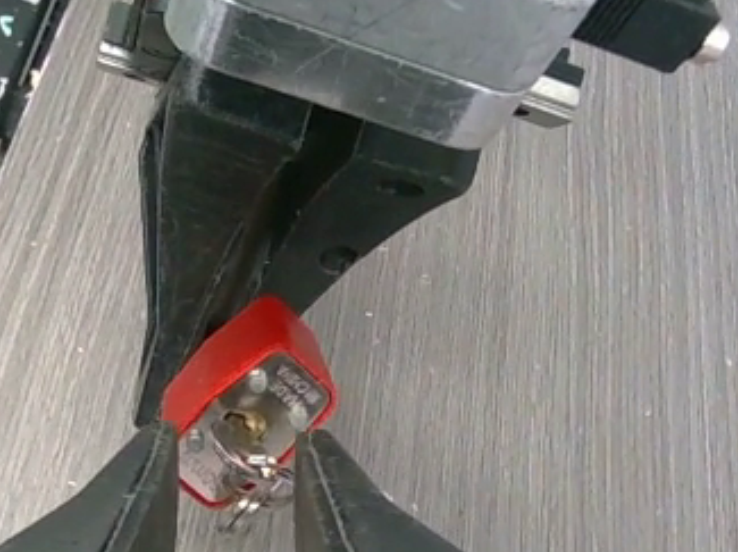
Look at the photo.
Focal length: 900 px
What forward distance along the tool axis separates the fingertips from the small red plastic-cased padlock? 1.4 cm.
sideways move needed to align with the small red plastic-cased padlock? 0.4 cm right.
